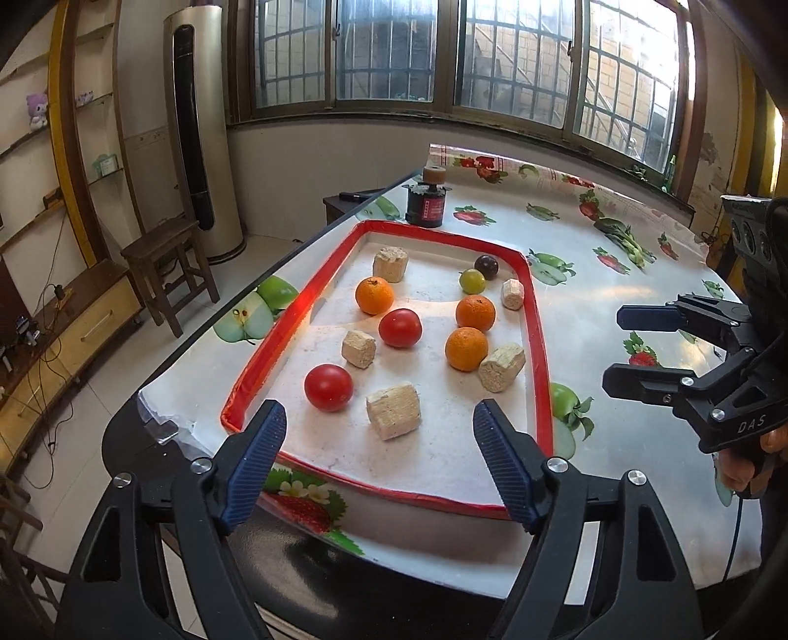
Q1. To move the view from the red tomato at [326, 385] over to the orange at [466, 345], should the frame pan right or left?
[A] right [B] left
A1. [A]

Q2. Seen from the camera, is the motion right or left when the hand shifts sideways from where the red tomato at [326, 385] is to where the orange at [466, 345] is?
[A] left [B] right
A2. [B]

